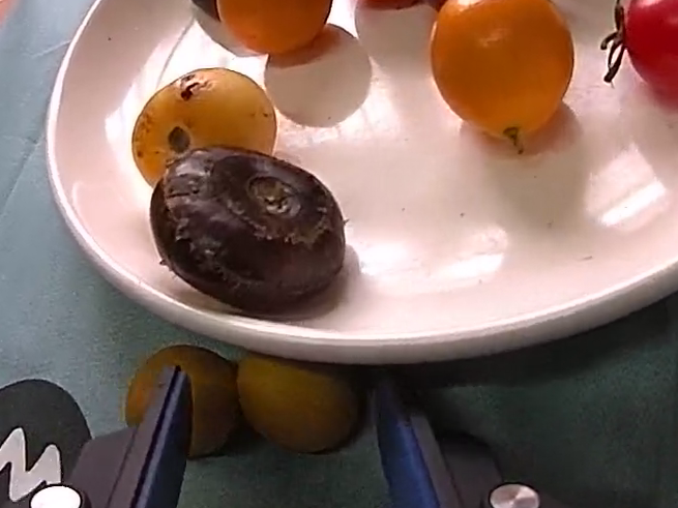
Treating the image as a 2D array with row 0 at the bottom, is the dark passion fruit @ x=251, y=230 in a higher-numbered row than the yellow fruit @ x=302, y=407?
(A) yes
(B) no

(A)

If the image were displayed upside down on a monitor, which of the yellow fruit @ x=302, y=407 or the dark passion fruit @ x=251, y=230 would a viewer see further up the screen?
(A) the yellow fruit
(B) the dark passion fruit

(A)

